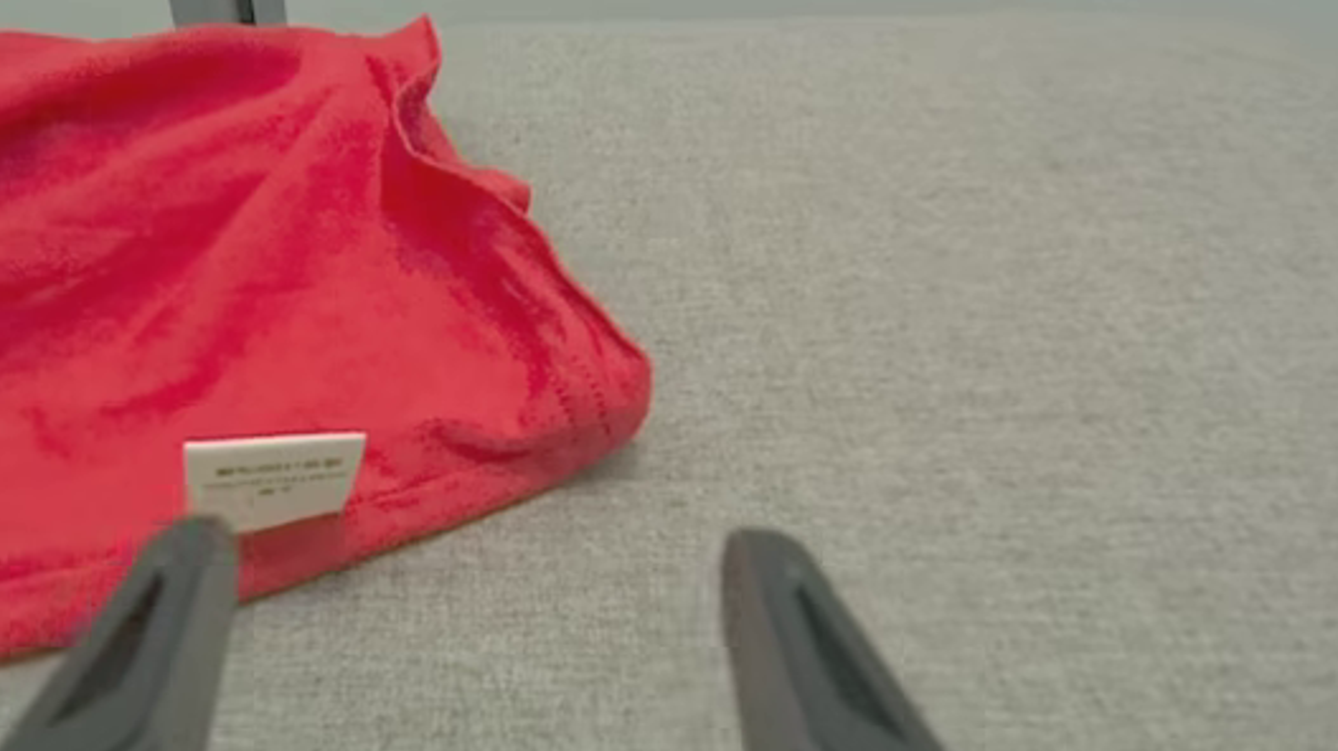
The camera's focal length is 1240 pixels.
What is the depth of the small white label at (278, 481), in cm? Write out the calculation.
True span ≈ 2.5 cm
Edge pixels: (185, 488), (355, 477)
Span in the image = √((355 - 185)² + (488 - 477)²) = 170 px
Distance from the camera = focal length · true span / span in the image = 1240 · 2.5 / 170 = 18.2 cm
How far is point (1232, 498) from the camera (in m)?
0.217
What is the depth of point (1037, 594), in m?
0.201
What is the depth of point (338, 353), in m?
0.228
